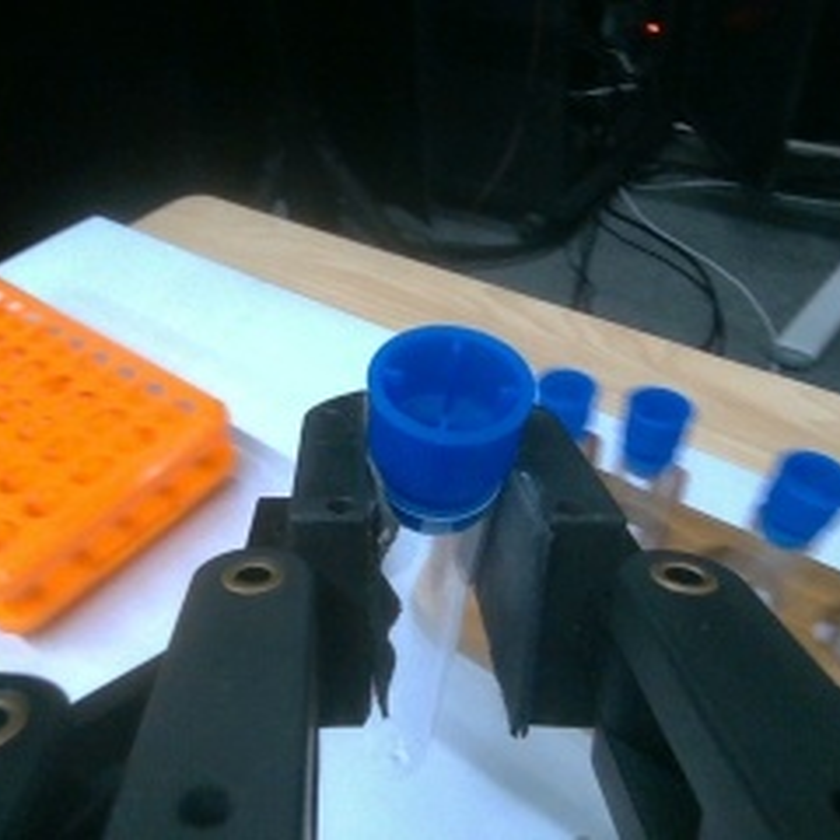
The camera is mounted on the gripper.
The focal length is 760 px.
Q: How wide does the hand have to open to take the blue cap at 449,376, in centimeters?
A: 1.5 cm
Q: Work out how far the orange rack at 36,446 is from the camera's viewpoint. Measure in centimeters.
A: 32.8 cm
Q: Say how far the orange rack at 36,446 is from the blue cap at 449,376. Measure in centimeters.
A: 28.6 cm
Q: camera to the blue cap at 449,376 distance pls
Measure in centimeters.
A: 8.2 cm
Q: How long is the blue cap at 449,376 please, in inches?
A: 0.9 in
